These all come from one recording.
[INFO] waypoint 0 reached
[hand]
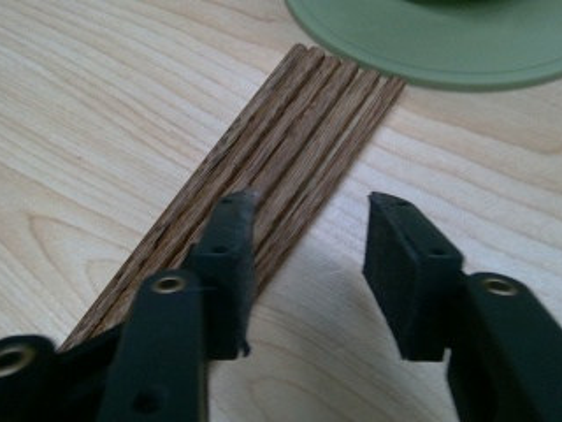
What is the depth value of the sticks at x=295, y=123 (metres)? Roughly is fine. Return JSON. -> {"value_m": 0.14}
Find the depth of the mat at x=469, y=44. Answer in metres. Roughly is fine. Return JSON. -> {"value_m": 0.16}
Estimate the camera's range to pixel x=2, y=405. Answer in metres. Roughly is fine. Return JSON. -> {"value_m": 0.05}
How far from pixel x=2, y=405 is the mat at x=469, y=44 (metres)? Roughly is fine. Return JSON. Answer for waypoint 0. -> {"value_m": 0.18}
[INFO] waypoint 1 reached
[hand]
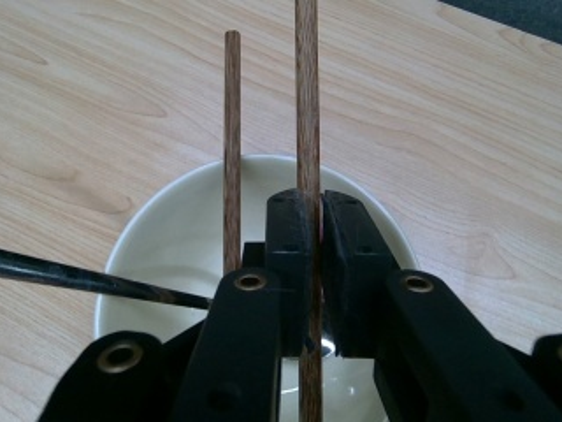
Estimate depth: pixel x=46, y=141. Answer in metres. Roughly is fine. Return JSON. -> {"value_m": 0.24}
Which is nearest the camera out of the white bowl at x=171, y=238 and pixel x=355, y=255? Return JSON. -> {"value": "pixel x=355, y=255"}
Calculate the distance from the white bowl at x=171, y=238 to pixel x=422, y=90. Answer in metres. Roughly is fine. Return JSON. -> {"value_m": 0.19}
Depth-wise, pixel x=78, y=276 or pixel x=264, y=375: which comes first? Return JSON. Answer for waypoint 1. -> {"value": "pixel x=264, y=375"}
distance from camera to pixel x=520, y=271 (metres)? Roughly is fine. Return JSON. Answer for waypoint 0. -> {"value_m": 0.12}
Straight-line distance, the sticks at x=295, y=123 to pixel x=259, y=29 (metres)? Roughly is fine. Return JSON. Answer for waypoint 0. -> {"value_m": 0.06}
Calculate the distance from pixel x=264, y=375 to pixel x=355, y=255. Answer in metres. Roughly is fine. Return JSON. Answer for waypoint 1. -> {"value_m": 0.03}
